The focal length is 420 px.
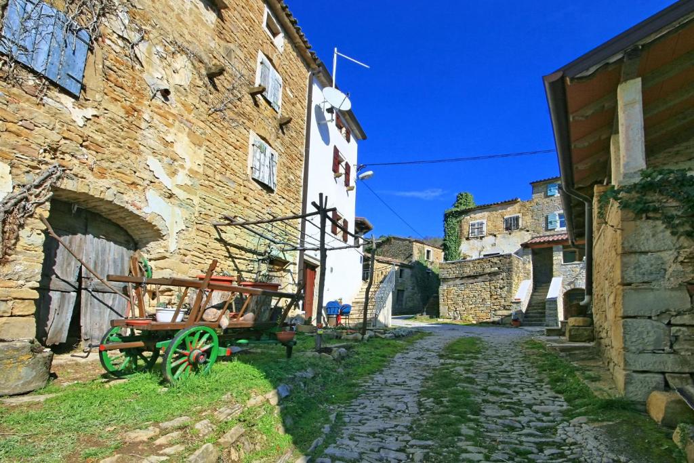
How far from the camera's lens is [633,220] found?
14.5ft

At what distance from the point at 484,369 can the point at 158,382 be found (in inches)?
204

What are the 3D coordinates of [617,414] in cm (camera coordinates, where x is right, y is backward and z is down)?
(263, -407, 177)

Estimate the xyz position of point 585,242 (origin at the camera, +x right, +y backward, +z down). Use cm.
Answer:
(464, -816, 21)

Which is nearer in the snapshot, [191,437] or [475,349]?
[191,437]

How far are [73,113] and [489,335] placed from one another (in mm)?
12363

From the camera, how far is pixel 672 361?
4102 millimetres

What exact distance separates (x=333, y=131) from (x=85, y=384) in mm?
13269

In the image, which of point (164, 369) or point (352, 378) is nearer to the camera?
point (164, 369)

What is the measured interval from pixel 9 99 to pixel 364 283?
1937 cm

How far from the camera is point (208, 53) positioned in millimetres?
9258

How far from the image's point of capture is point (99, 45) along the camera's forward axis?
6688 mm

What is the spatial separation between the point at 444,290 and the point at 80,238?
21698 mm

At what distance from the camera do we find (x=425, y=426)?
4426mm

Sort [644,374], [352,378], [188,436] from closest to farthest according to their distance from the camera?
[188,436]
[644,374]
[352,378]

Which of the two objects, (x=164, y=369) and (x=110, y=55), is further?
(x=110, y=55)

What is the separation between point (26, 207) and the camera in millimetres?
5273

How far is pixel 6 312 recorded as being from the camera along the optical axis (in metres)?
4.95

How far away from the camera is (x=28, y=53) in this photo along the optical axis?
18.2 ft

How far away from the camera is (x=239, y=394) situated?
4340 millimetres

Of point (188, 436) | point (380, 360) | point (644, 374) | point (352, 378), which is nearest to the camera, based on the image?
point (188, 436)

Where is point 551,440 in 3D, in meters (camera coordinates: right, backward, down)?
(1.91, -3.92, 1.95)

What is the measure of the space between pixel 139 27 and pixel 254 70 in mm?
3813
